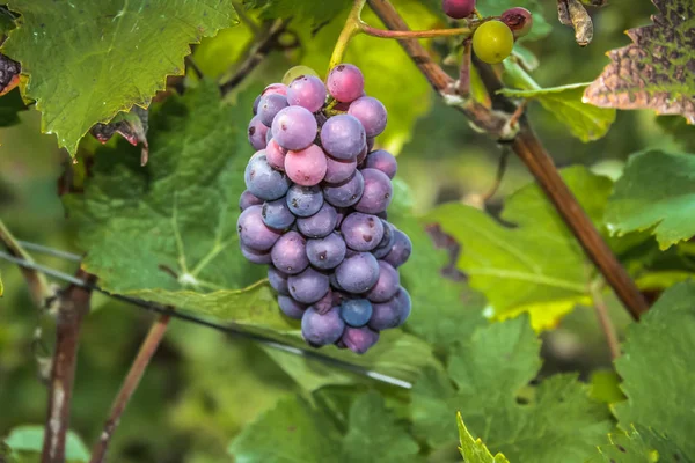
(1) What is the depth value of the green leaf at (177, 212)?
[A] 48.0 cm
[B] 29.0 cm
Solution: A
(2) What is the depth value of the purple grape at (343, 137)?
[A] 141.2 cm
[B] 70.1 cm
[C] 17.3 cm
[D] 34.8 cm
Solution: D
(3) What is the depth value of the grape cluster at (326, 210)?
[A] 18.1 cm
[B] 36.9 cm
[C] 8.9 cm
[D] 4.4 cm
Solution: B
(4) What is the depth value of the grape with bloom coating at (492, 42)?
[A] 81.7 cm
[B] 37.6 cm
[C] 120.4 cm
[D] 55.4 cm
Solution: B
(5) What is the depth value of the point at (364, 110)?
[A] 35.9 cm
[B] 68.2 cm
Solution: A
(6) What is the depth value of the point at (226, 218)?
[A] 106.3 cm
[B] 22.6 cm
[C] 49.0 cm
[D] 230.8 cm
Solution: C
